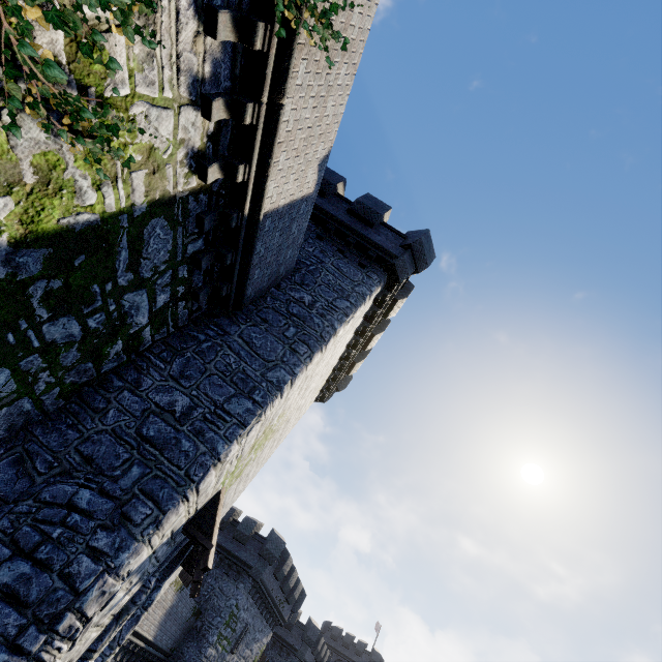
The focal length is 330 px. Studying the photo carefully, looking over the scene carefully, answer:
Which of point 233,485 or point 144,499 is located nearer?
point 144,499

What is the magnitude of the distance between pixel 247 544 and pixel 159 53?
31.3 metres

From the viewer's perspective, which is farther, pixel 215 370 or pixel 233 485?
pixel 233 485

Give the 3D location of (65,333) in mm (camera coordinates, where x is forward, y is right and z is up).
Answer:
(5371, -4305, -42)

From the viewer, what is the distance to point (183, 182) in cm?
557

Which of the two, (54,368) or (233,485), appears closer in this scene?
(54,368)

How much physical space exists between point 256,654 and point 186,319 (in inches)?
1342

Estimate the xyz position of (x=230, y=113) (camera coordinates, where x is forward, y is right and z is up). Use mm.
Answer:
(5332, -1625, 3507)

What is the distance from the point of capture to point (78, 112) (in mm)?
3715

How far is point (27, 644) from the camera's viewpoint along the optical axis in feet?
14.0

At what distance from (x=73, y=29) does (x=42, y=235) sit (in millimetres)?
2326

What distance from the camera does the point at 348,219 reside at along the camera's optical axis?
13789mm

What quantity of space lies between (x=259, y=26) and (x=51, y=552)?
315 inches

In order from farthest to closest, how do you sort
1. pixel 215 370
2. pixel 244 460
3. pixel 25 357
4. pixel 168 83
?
pixel 244 460, pixel 215 370, pixel 25 357, pixel 168 83

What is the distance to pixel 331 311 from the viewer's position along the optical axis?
10492 millimetres

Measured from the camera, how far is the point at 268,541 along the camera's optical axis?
26.5 metres

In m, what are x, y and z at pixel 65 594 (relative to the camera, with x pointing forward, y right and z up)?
(4.65, -3.73, -3.70)

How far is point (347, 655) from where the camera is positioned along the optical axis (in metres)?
56.1

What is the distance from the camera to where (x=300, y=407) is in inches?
556

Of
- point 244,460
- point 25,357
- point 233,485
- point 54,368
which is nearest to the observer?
point 25,357

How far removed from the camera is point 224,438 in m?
6.94

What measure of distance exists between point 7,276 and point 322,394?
15985 millimetres

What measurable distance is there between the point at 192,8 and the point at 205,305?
5780 millimetres
